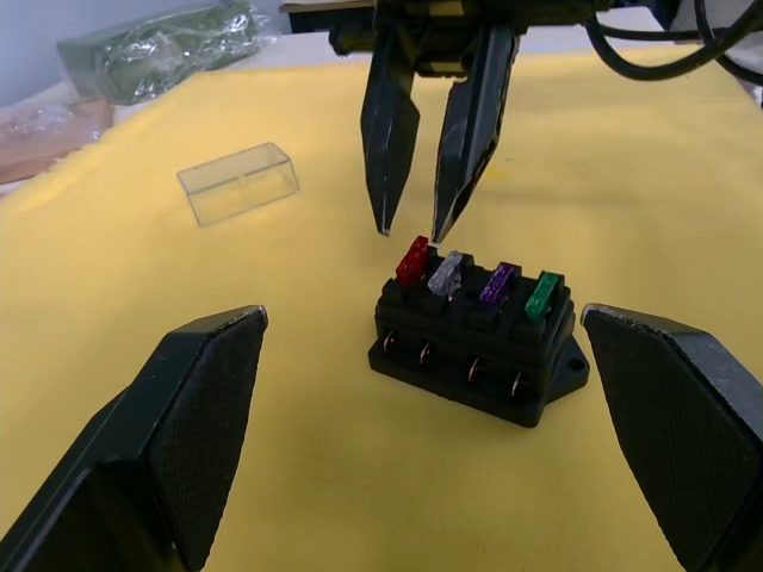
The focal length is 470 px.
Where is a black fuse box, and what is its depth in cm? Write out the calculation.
Location: (481, 356)
Edges: (376, 313), (585, 360)
Size in pixels = sqrt((585 - 376)^2 + (360 - 313)^2) = 214 px
Real size: about 7.5 cm
Distance from the camera = focal length * real size / size in pixels = 470 * 7.5 / 214 = 16.5 cm
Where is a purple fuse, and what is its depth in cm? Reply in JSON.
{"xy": [494, 292], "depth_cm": 15.5}
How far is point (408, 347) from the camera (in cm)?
17.0
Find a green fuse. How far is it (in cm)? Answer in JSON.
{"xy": [537, 306], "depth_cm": 14.7}
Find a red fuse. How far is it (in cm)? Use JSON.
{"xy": [411, 267], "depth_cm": 16.5}
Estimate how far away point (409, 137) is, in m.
0.186
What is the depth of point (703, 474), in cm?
6.5
